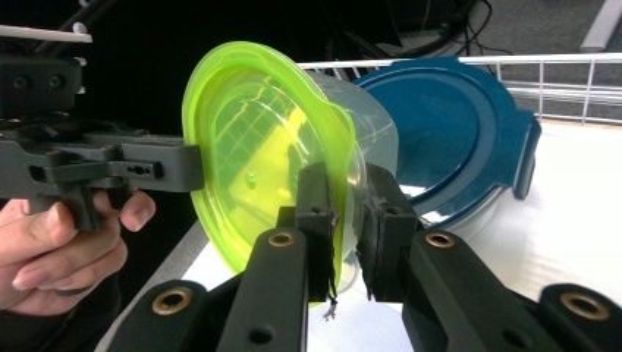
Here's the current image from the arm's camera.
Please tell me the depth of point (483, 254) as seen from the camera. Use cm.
37
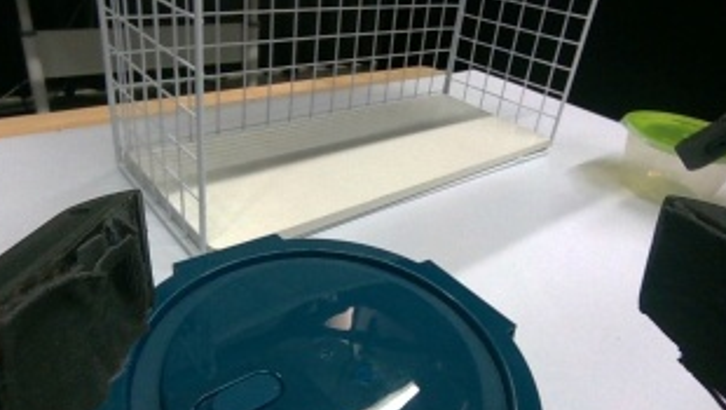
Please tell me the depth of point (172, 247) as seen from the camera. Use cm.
33
